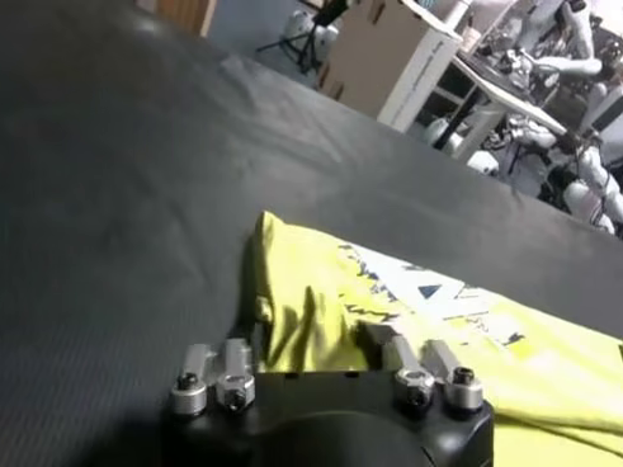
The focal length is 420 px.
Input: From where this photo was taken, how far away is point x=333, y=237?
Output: Close to 0.297 m.
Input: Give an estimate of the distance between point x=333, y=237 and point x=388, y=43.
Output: I get 1.092 m.
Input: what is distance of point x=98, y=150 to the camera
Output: Maybe 0.254 m.
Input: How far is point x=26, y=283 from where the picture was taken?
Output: About 0.178 m.
